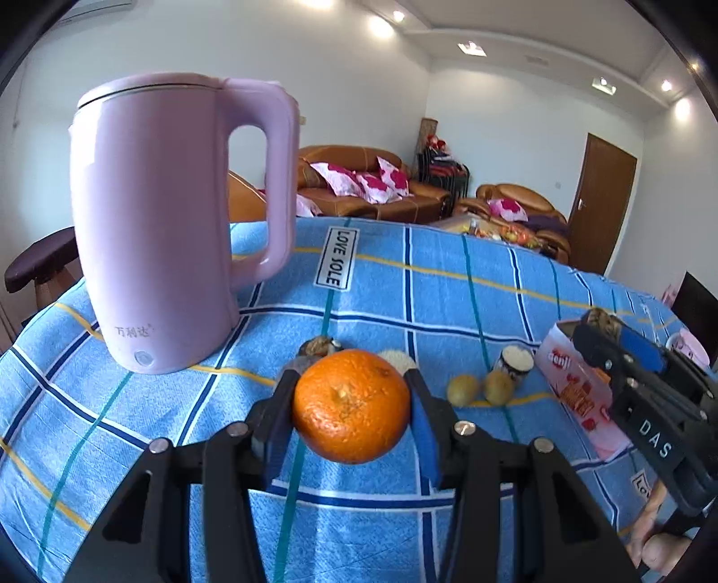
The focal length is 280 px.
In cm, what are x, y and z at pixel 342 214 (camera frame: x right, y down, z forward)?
(-6.2, -63.7, 182.4)

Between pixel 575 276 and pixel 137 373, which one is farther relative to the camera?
pixel 575 276

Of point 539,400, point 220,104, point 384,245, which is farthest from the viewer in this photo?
point 384,245

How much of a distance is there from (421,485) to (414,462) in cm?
1.7

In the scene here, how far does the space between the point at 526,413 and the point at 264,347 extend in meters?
0.229

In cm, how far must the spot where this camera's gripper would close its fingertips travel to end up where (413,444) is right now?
7.7

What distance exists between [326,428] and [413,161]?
175.35 inches

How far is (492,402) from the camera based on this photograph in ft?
0.626

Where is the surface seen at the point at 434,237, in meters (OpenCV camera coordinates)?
(0.107, -0.089, 0.335)

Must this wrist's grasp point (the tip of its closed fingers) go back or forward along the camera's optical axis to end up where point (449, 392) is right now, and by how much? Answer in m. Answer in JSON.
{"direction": "forward", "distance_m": 0.060}

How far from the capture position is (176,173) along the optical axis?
5.01 inches

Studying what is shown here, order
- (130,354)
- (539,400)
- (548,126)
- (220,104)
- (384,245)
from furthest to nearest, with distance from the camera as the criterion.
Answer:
(548,126) > (384,245) > (539,400) > (130,354) > (220,104)

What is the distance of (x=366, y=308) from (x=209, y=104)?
0.707ft

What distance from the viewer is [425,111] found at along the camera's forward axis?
3540 mm

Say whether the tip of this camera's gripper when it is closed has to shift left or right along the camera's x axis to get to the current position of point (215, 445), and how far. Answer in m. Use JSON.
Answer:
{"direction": "left", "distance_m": 0.039}

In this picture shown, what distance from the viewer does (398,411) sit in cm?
9.1

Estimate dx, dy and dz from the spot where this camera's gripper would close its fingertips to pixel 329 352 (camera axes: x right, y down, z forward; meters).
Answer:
(-0.016, -0.002, 0.066)

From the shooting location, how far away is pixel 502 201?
2.903m

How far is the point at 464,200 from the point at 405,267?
10.900 feet

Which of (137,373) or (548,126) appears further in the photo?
(548,126)

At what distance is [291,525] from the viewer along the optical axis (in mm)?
110

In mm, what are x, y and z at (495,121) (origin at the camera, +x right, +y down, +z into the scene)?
(2157, -2773, 2984)

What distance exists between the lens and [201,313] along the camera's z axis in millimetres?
189

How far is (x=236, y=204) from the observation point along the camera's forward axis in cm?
85.5

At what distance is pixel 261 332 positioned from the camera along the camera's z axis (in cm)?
23.3

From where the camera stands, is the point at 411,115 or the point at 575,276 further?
the point at 411,115

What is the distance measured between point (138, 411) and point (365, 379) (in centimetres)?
17.4
